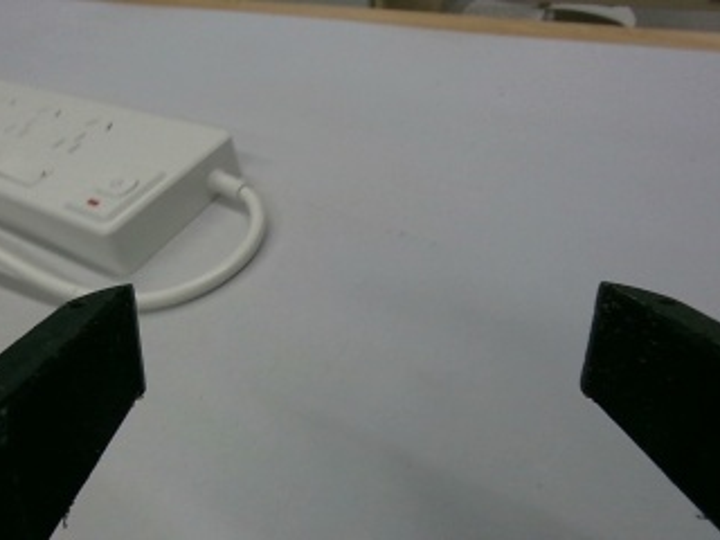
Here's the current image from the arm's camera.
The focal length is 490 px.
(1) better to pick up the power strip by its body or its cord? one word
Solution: Body
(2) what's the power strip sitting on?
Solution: The power strip is on a pale, flat tabletop.
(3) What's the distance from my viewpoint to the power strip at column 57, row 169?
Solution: 22.4cm
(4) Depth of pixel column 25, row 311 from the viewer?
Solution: 19.3cm
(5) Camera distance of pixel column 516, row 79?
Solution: 31.9cm
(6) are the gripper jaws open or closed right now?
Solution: The gripper jaws are open.
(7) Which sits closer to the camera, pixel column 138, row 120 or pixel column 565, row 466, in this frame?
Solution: pixel column 565, row 466
